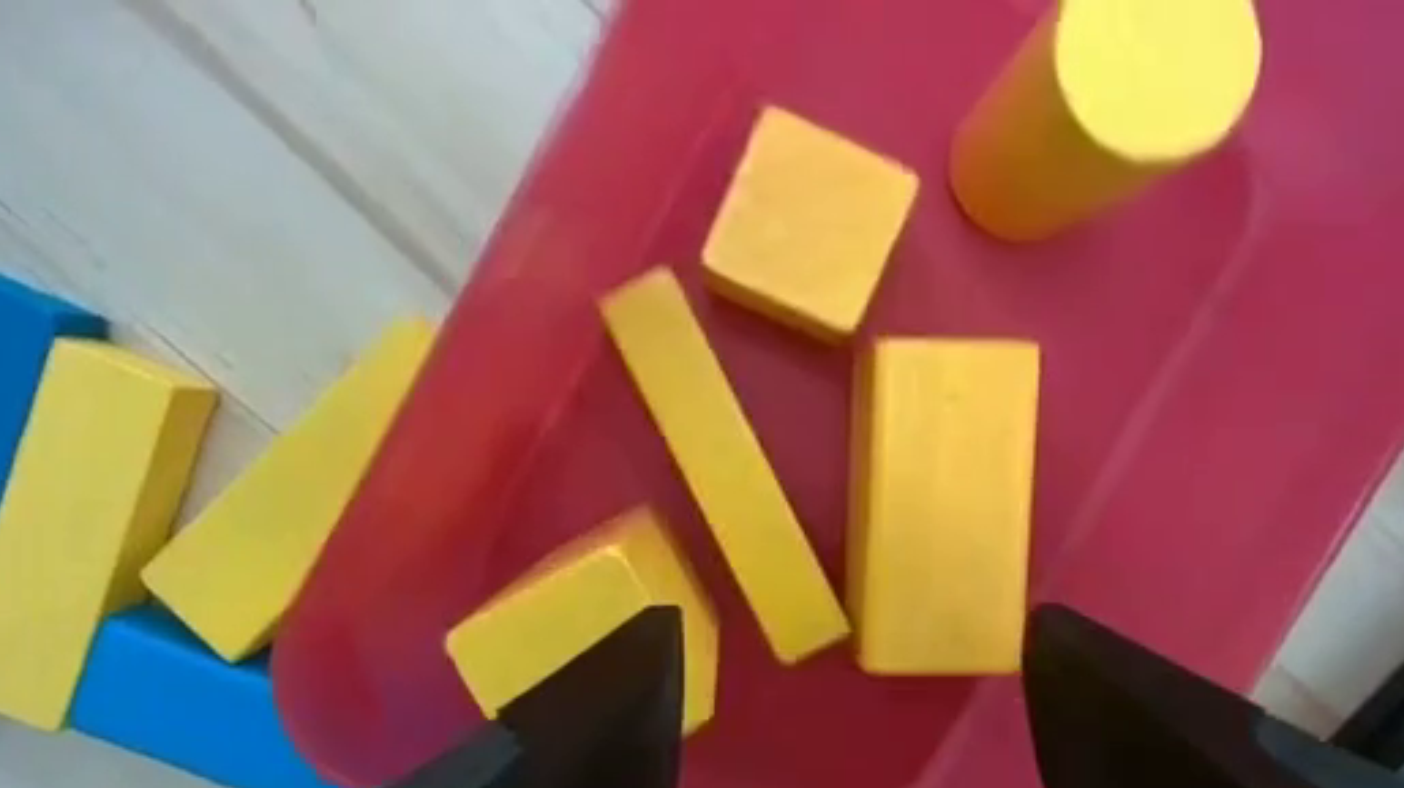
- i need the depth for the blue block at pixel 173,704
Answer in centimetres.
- That's 17.6 centimetres.
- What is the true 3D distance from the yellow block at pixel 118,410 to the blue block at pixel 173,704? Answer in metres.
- It comes to 0.059 metres.
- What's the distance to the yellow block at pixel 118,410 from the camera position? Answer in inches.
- Roughly 6.7 inches from the viewpoint.
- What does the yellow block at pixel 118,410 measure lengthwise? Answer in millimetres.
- It comes to about 76 millimetres.
